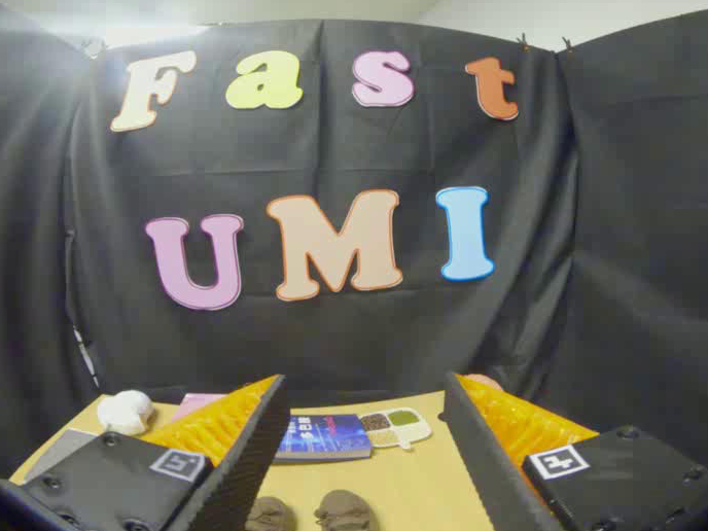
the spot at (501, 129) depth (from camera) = 100 cm
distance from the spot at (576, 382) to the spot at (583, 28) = 162 cm
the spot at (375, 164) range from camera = 94 cm
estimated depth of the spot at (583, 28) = 79 cm
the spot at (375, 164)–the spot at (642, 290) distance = 94 cm
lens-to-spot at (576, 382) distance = 92 cm
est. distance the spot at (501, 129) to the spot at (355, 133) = 52 cm
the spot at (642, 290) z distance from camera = 74 cm
